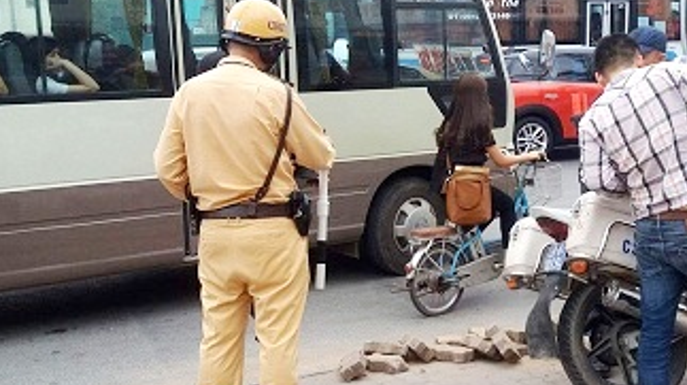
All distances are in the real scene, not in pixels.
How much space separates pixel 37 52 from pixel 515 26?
481 inches

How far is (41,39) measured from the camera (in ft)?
23.1

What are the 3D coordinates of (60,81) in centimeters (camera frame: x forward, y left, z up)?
(707, 175, 69)

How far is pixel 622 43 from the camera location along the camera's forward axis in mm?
4473

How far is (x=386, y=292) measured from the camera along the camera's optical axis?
8013mm

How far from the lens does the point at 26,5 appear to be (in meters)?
6.99

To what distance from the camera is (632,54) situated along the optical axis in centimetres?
448

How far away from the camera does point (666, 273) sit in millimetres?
4372

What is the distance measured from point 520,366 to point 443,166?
181 centimetres

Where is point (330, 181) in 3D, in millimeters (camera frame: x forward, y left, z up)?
(7877, 87, 75)

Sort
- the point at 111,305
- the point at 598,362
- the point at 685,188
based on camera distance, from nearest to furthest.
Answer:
the point at 685,188, the point at 598,362, the point at 111,305

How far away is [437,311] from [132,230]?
2.05 meters

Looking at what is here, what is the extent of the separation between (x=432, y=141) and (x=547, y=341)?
3678 mm

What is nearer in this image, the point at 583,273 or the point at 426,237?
the point at 583,273

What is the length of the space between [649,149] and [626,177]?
0.18 metres

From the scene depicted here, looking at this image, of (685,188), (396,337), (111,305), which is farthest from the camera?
(111,305)

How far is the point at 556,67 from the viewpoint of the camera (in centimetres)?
1554

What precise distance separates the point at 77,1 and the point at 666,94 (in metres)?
4.20

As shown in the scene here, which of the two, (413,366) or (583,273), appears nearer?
(583,273)

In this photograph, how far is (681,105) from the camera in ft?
14.0

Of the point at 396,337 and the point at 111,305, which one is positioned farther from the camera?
the point at 111,305

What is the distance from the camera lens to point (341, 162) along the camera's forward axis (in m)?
7.97

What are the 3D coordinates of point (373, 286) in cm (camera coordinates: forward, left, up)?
(825, -22, -70)
